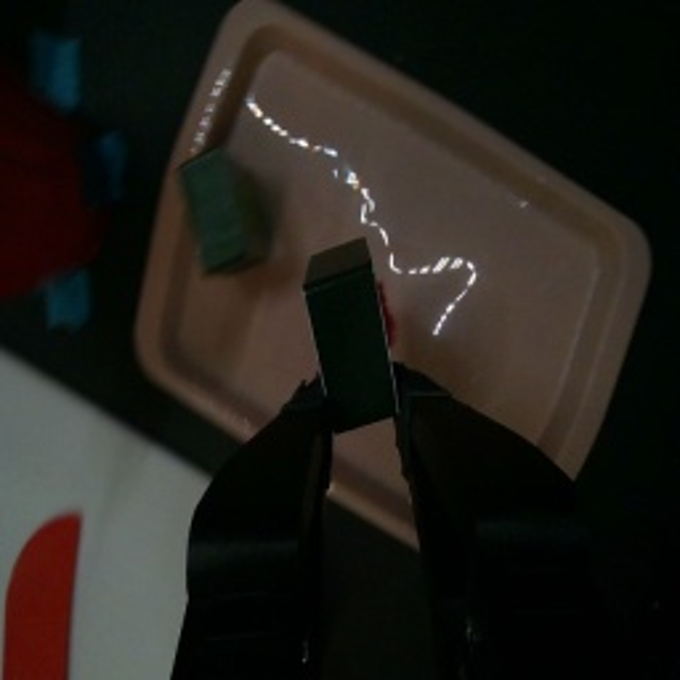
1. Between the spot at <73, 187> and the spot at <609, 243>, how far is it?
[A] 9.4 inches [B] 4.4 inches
[A] 9.4 inches
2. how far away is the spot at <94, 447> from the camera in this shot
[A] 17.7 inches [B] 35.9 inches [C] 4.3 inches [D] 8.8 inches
[D] 8.8 inches
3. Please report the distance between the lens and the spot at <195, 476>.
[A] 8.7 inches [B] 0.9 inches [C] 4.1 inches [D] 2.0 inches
[A] 8.7 inches
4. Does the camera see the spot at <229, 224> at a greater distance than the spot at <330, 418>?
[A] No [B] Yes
[B] Yes
